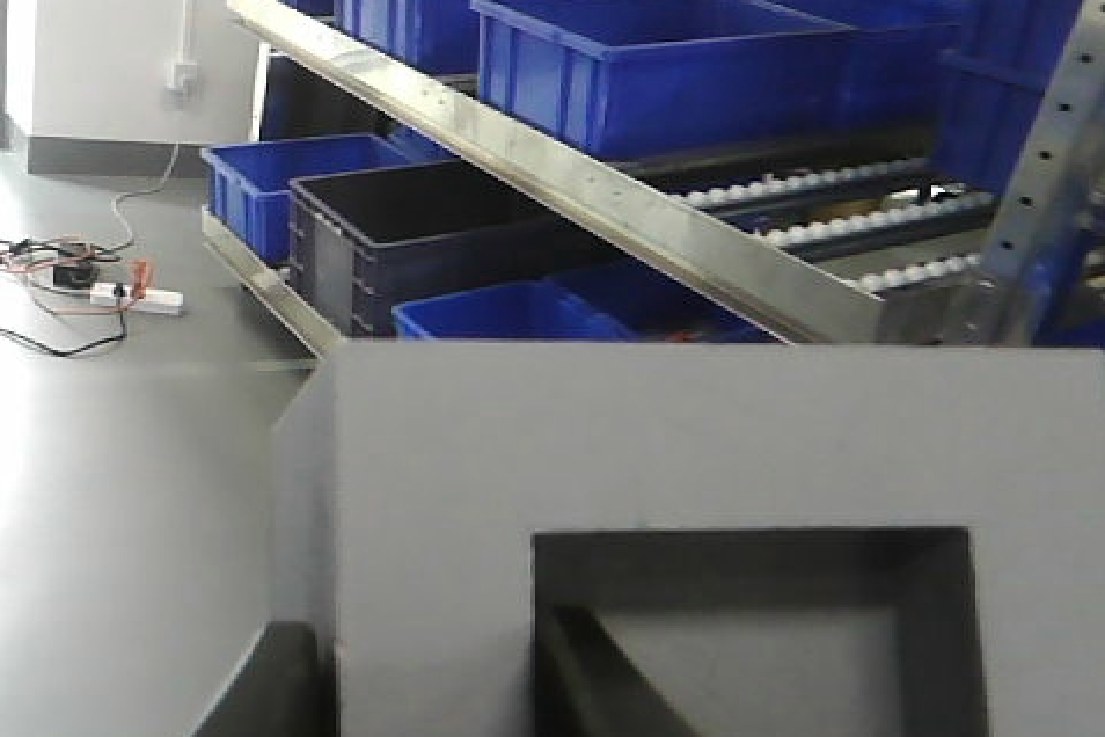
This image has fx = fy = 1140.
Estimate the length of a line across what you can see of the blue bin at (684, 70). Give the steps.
Real size ≈ 53.3 cm
Edges: (481, 80), (842, 64)
Apparent size = √((842 - 481)² + (80 - 64)²) = 361 px
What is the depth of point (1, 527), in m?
1.869
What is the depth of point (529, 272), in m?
2.178
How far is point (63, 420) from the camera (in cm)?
218.9
